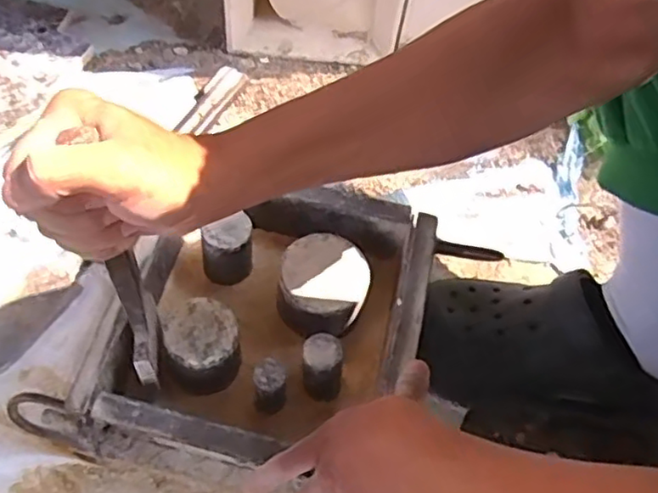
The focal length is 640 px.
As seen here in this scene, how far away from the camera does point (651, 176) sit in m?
0.48

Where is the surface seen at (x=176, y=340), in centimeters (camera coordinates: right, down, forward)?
(-11.5, 7.1, 47.7)

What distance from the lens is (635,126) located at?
1.525ft

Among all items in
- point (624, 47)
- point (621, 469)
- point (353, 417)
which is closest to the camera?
point (621, 469)

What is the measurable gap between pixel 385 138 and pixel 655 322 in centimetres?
31.8

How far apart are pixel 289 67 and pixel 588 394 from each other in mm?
485

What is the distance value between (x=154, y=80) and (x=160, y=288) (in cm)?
30.1

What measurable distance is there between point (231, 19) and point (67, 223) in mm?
513

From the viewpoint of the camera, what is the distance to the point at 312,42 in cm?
77.5

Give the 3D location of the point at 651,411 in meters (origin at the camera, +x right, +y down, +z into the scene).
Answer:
(0.280, 0.143, 0.572)

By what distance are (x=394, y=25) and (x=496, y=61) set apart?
439 millimetres

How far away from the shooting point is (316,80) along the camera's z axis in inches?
30.60

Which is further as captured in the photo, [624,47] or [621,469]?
[624,47]

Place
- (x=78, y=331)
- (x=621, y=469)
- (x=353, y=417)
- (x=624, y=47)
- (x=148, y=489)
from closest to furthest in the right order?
(x=621, y=469) < (x=624, y=47) < (x=353, y=417) < (x=148, y=489) < (x=78, y=331)

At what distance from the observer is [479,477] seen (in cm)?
26.9

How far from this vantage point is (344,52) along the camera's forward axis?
78.1 centimetres

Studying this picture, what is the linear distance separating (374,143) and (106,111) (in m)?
0.14

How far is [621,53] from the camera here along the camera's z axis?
35.9 cm

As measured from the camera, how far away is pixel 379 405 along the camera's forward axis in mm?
394

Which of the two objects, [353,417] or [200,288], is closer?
[353,417]

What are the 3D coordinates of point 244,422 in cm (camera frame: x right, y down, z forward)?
(-6.8, 14.0, 51.0)

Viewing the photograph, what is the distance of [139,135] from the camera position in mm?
290

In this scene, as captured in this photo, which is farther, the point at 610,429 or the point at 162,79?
the point at 162,79
